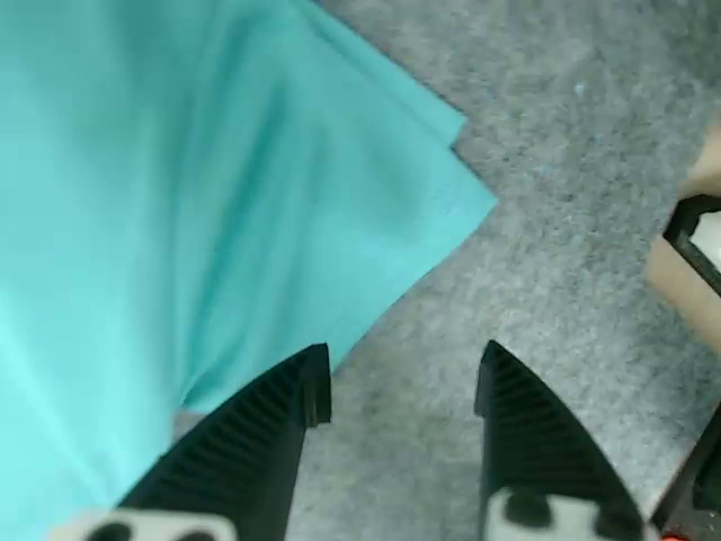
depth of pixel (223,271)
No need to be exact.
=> 18 cm.
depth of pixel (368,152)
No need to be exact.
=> 16 cm.
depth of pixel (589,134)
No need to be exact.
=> 16 cm.
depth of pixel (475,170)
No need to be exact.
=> 16 cm.
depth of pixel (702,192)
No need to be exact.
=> 17 cm.
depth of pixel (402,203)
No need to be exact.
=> 17 cm.
